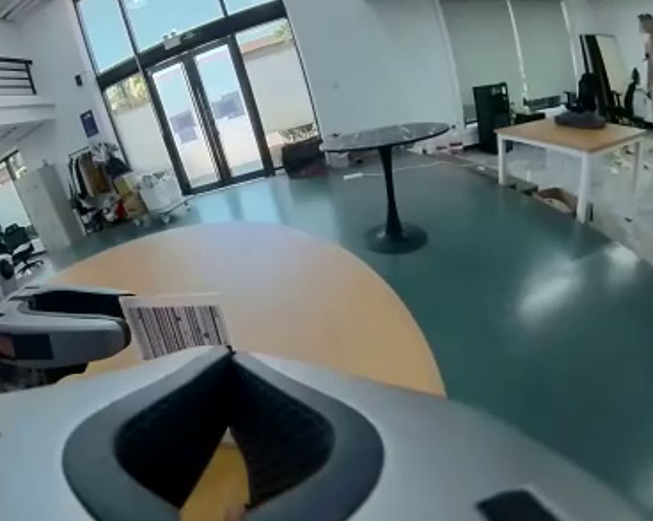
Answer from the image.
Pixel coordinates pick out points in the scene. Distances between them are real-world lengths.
Give an estimate of the distance between pixel (361, 194) and pixel (43, 82). Round it. Answer: About 5.7 meters.
Give an estimate of the distance between pixel (265, 183) and pixel (366, 158). Round it. Answer: About 1.6 meters.
Give an estimate of the distance between pixel (59, 91) and pixel (144, 114). Round it. Answer: About 1.8 meters.
I want to know how far pixel (59, 91) is from the camera. Round it. Answer: About 2.5 meters.
Report the depth value at pixel (361, 194). Round it. Answer: About 2.8 meters.
What is the depth value of pixel (142, 144)? Round it. Answer: About 3.5 meters.
Pixel (144, 114) is less than 1.5 meters from camera, true? Answer: No.
Guess how far pixel (43, 82) is from the lens. Round it. Answer: About 2.3 meters.
